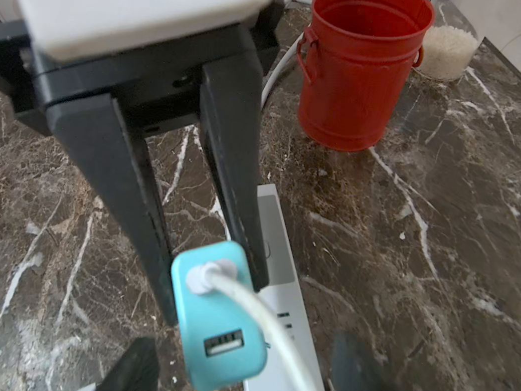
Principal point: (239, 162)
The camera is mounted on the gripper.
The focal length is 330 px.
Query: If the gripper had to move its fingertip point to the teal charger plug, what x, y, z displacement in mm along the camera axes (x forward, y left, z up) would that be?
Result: (9, 7, -2)
